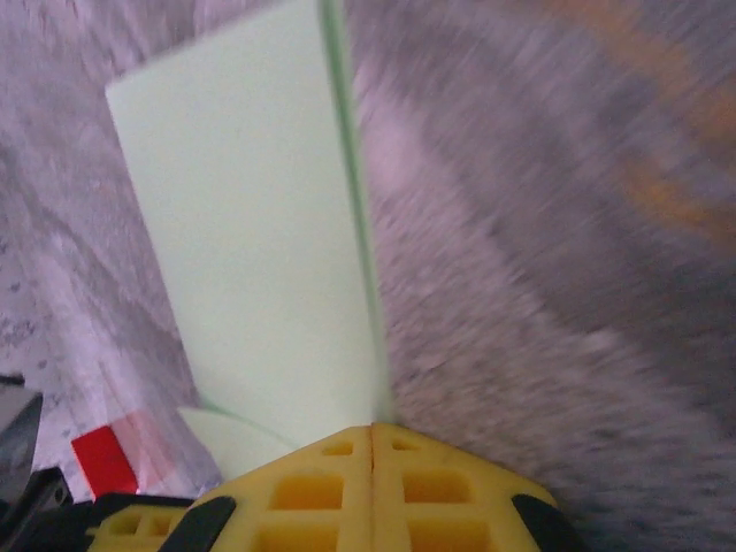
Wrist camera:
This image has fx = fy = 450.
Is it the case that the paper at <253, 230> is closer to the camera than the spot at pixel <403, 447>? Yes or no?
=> no
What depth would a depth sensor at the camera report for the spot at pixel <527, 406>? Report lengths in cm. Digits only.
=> 6.5
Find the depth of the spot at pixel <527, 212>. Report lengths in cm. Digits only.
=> 5.7
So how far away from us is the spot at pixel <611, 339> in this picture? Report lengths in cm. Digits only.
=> 5.3
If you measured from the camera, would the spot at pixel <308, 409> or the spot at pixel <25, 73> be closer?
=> spot at pixel <308, 409>
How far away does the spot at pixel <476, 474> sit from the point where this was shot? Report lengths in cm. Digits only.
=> 6.9
